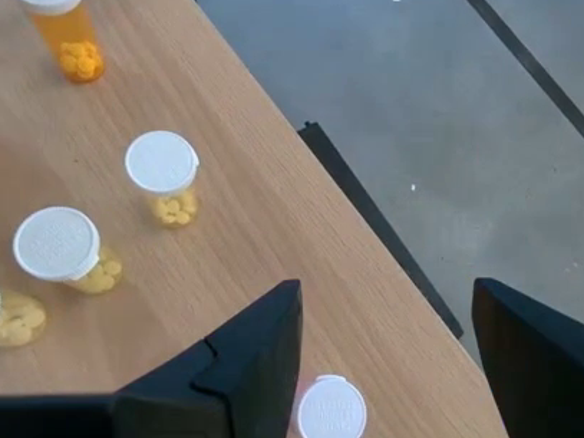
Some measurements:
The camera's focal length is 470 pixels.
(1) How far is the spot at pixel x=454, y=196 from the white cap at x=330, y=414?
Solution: Around 131 cm.
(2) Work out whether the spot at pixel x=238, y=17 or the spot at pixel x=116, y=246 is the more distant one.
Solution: The spot at pixel x=238, y=17.
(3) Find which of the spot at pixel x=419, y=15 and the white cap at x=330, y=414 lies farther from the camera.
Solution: The spot at pixel x=419, y=15.
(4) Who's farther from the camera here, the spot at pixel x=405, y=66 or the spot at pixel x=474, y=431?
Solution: The spot at pixel x=405, y=66.
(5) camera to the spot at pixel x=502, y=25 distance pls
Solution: Around 162 cm.
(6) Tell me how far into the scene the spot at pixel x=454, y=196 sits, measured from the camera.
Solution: Around 138 cm.
